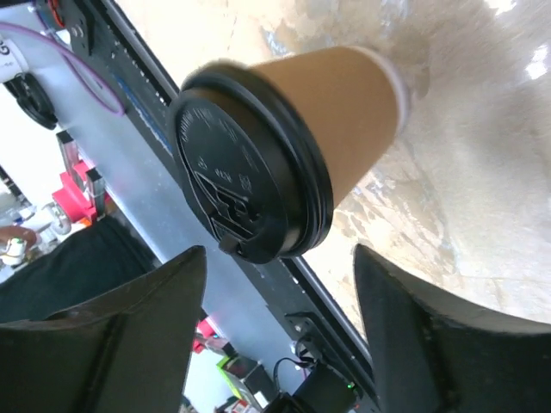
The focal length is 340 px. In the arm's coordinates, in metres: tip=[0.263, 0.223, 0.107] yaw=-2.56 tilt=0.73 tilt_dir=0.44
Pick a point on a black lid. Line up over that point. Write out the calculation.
Black lid: pixel (255, 182)
Going straight down, the gripper lands at: (390, 154)
Offset right in the picture ≈ -0.003 m
Offset up in the picture ≈ 0.043 m (as if seen from straight overhead; perspective puts the point's pixel below the landing spot)
Picture right, in the arm's axes = (cos(yaw), sin(yaw)) = (cos(-2.56), sin(-2.56)) = (-0.836, -0.549)
Picture up, in the arm's axes = (-sin(yaw), cos(yaw)) = (0.549, -0.836)
Move = offset right × picture right + offset up × picture up = -0.003 × (-0.836, -0.549) + 0.043 × (0.549, -0.836) = (0.026, -0.034) m
Target = tip + move = (0.263, 0.223) + (0.026, -0.034) = (0.289, 0.189) m
Distance to move = √(0.026² + (-0.034)²) = 0.043 m
Already lined up (within 0.02 m)? 0.043 ≥ 0.02, so no
